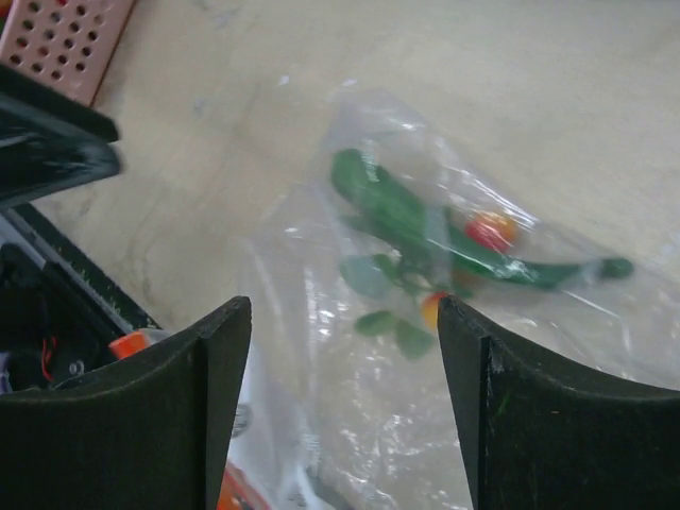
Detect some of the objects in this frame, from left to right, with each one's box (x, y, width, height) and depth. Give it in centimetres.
- pink perforated basket: [0, 0, 135, 105], 35.7 cm
- clear plastic bag: [231, 91, 449, 419], 27.7 cm
- green leaf: [339, 254, 57, 45], 26.9 cm
- green leaf: [354, 310, 42, 27], 26.5 cm
- green leaf: [395, 320, 40, 40], 25.5 cm
- red tomato: [421, 291, 26, 41], 25.1 cm
- red tomato: [464, 211, 54, 42], 23.3 cm

